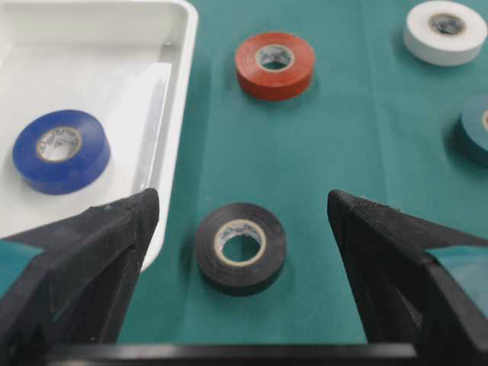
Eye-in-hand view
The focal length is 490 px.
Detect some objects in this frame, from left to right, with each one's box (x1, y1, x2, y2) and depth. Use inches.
white plastic tray: [0, 0, 197, 269]; 18.9 in
blue tape roll: [13, 110, 110, 194]; 16.4 in
black tape roll: [195, 203, 286, 296]; 13.1 in
red tape roll: [235, 33, 315, 101]; 18.6 in
white tape roll: [403, 1, 488, 66]; 18.3 in

